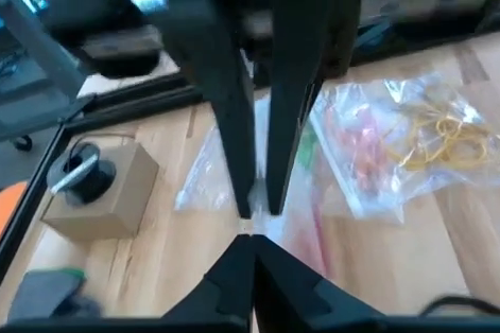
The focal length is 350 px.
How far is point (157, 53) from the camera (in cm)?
17.3
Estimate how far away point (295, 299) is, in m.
0.065
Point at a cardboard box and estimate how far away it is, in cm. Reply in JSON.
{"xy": [105, 220], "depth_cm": 37.5}
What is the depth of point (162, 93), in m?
0.545
